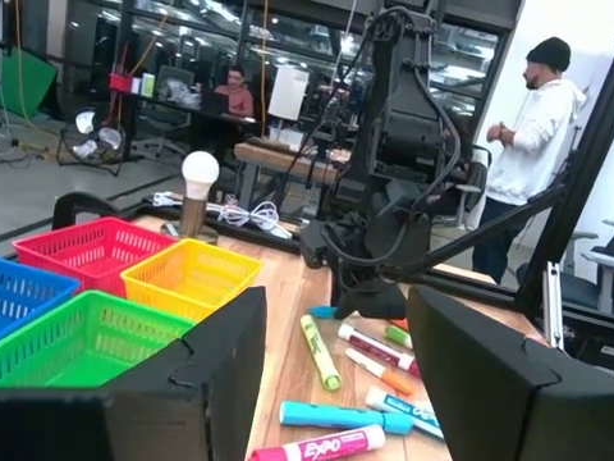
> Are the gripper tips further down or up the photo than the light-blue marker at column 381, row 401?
Up.
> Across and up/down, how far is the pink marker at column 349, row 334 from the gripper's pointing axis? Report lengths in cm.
4.6 centimeters right; 23.6 centimeters down.
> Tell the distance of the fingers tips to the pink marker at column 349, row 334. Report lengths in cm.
~41.9 centimeters.
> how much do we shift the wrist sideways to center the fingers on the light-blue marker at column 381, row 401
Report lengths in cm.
6.5 centimeters right.
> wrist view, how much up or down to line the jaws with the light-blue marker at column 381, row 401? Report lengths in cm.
23.1 centimeters down.
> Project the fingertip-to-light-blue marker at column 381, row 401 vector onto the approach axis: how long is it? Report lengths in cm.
~22.3 centimeters.
